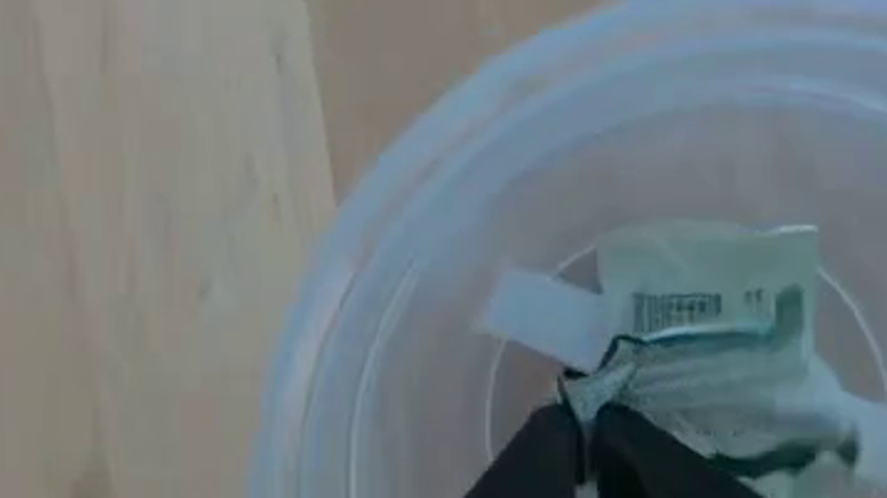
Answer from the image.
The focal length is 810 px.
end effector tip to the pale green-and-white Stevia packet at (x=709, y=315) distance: 24 mm
